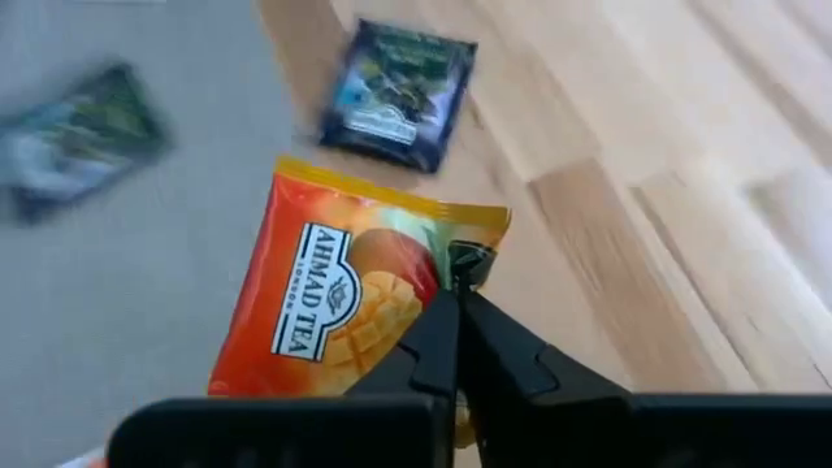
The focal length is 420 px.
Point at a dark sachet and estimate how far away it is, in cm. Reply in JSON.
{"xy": [403, 79], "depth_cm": 20.4}
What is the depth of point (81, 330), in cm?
16.9
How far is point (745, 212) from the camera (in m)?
0.189
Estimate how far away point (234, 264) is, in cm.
17.9
